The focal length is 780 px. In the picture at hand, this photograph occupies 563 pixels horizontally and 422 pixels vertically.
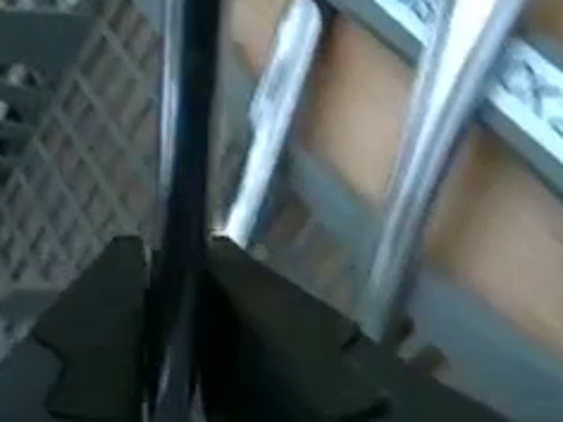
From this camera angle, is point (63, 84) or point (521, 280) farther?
point (63, 84)

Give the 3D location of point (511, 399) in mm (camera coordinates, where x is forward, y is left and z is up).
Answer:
(168, -43, -36)

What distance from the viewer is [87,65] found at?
25.0 cm

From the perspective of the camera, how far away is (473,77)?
16.7 cm

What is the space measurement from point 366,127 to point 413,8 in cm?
3.1

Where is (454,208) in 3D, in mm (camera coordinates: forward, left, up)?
(180, -36, 1)

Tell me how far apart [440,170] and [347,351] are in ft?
0.34

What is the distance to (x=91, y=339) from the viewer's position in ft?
0.23

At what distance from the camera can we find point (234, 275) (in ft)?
0.30

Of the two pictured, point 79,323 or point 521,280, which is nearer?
point 79,323

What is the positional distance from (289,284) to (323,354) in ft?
0.06

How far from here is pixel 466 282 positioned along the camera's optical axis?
17.8 cm

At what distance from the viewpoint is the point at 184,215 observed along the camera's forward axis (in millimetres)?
83

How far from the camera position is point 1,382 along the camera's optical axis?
0.06 metres

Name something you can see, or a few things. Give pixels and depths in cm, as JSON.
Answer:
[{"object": "slim silver handle", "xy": [182, 77], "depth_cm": 7.7}]

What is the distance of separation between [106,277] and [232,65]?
0.465 feet

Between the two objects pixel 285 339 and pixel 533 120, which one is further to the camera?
pixel 533 120

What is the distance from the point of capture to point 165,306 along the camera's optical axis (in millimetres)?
88
